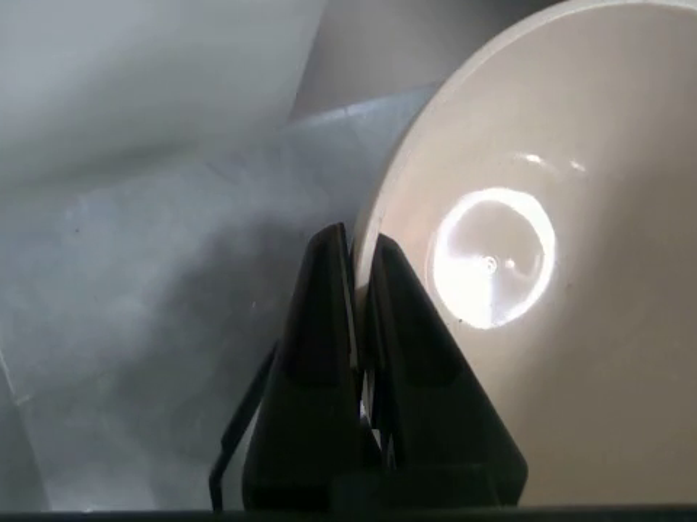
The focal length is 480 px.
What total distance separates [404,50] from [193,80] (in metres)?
0.341

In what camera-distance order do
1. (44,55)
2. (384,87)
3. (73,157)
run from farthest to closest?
(384,87)
(73,157)
(44,55)

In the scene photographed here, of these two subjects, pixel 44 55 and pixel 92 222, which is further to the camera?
pixel 92 222

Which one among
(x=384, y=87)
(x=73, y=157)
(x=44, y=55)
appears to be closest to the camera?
(x=44, y=55)

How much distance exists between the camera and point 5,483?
1.715 ft

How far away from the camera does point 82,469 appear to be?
0.602 metres

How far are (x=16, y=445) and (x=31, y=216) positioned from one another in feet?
0.960

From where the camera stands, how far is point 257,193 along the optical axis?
0.667m

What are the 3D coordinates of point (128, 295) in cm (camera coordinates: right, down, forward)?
(-29.7, 4.6, 61.7)

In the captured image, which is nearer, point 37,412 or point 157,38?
point 157,38

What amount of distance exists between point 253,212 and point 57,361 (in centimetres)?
32.7

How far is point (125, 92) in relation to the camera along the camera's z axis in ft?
0.930

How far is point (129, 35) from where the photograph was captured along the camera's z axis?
0.721ft

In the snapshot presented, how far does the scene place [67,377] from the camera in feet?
1.956

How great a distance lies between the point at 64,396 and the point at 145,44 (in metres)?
0.537

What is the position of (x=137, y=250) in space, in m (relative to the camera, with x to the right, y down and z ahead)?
(-0.286, -0.015, 0.621)

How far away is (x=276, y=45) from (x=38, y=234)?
47.2 cm

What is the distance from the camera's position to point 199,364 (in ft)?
2.104

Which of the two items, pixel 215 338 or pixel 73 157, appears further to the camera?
pixel 215 338

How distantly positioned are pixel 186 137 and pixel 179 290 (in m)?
0.274

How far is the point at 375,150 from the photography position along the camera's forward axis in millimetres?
717

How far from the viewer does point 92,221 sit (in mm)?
606

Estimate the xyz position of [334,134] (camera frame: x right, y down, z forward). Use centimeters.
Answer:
(-2.2, -18.7, 70.0)
